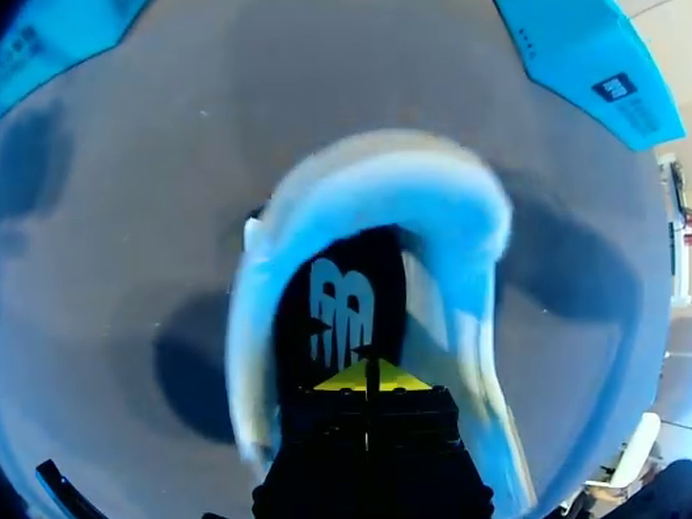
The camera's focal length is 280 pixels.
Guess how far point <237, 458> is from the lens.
Roughly 13.9 cm.
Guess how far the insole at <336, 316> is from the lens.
Roughly 11.6 cm.
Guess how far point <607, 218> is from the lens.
Roughly 22.4 cm.
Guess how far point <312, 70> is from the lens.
Roughly 15.5 cm.
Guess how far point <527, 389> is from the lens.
Roughly 18.7 cm.
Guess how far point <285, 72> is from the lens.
Roughly 15.1 cm.
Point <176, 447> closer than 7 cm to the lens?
No.
